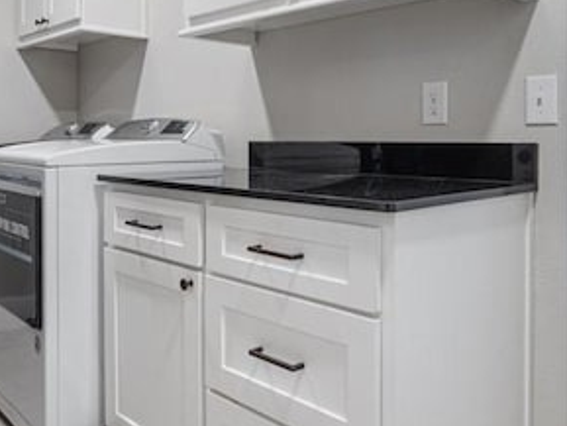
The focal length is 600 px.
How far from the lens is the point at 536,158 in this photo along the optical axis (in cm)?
150

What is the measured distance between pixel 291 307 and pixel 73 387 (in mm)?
999

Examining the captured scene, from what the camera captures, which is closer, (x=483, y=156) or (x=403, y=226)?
(x=403, y=226)

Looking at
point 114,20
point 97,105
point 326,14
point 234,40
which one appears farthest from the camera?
point 97,105

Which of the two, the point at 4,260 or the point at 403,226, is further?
the point at 4,260

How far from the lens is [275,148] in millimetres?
2176

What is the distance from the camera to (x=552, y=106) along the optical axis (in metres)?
1.46

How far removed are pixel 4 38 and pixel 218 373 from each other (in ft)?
8.11

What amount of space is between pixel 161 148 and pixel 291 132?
47cm

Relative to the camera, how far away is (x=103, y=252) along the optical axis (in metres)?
1.93

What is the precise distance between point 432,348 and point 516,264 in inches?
16.2

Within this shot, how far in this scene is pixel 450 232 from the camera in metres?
1.25

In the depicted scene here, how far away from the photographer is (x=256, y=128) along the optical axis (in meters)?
2.31

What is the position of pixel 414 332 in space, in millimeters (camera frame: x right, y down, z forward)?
(248, 220, 1180)

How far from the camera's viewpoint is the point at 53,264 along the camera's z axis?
1866mm

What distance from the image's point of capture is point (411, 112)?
5.76 ft

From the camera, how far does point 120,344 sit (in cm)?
186

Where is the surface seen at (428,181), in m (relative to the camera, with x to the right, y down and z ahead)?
(0.39, -0.09, 1.61)

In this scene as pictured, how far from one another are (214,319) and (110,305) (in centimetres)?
54

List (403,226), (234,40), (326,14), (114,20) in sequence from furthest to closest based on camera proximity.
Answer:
1. (114,20)
2. (234,40)
3. (326,14)
4. (403,226)

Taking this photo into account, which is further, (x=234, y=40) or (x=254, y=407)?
(x=234, y=40)

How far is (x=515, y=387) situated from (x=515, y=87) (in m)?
0.74

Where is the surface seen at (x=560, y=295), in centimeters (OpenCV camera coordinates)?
(67, 19, 151)
